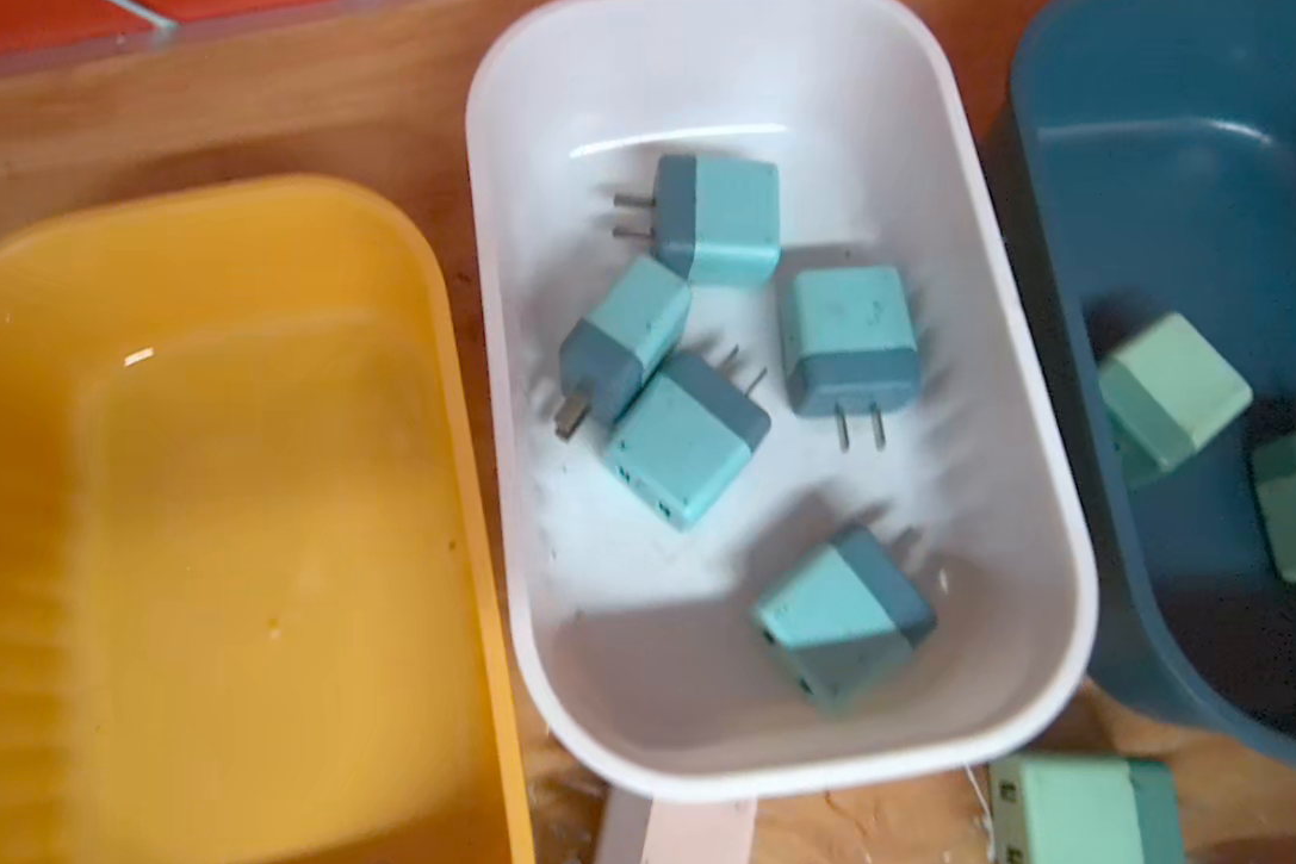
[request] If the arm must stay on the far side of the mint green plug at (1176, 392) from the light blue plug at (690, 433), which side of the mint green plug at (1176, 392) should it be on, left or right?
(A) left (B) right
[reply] B
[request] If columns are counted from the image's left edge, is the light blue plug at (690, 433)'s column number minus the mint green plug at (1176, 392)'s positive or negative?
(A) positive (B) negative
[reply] B
